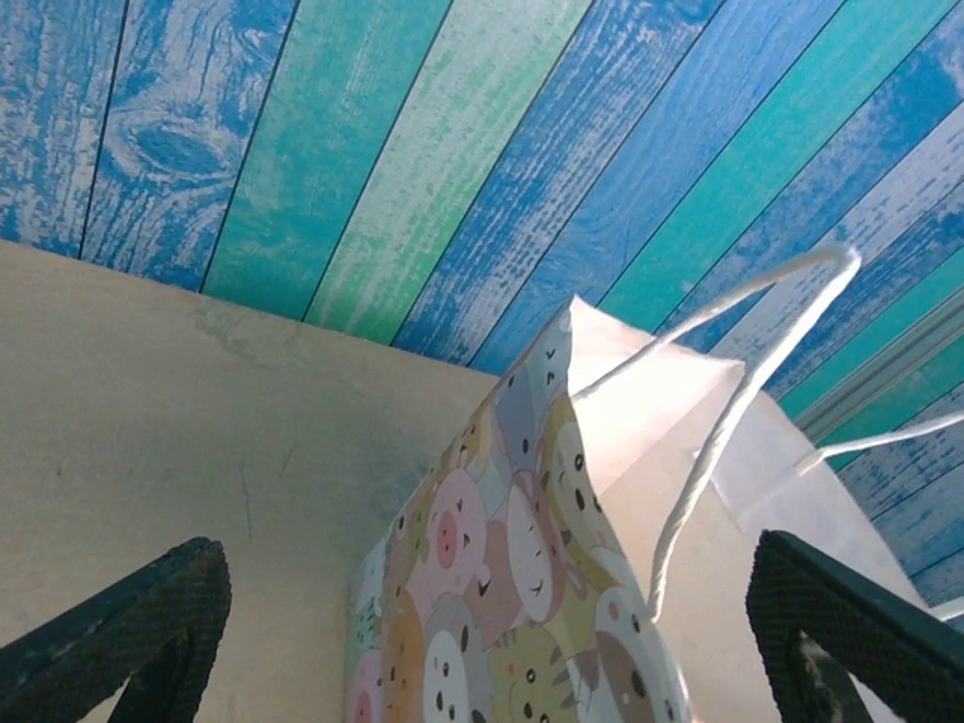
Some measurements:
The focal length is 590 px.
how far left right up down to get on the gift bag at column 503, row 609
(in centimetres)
0.6 right, then 10.6 down

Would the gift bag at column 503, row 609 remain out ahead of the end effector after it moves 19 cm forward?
No

